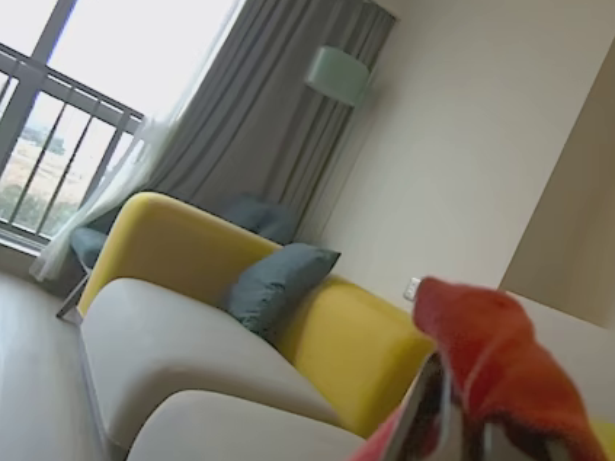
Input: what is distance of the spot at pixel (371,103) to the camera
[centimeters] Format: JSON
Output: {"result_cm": 354.0}
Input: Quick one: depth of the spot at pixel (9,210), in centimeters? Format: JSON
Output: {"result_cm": 351.7}
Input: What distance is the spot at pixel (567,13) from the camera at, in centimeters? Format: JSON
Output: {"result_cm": 233.5}
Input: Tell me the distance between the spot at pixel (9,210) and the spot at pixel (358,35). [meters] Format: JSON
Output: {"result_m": 1.773}
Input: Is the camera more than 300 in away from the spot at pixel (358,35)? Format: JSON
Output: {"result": false}
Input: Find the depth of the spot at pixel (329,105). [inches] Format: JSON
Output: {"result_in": 142.9}
